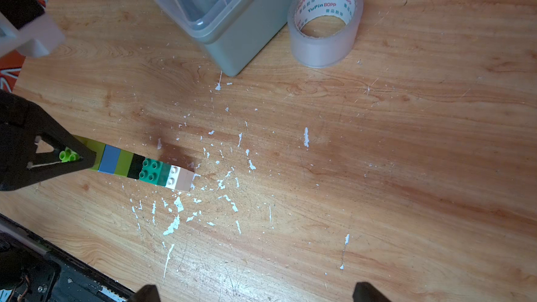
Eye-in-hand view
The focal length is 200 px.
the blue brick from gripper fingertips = 10 inches
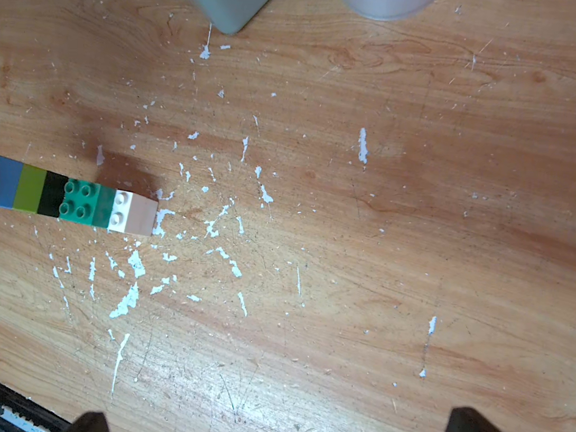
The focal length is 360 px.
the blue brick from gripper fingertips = 10 inches
